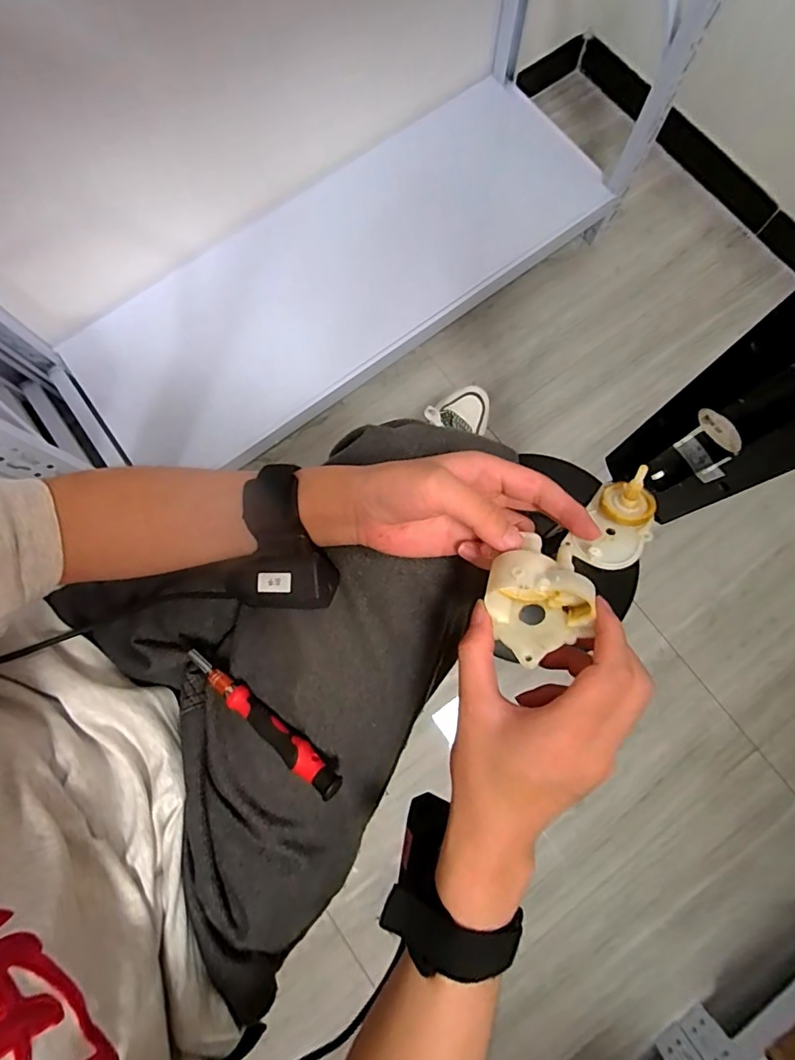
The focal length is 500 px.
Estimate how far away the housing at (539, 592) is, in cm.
27.5
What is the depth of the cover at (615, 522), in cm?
28.6
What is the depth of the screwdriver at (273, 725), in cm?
34.0
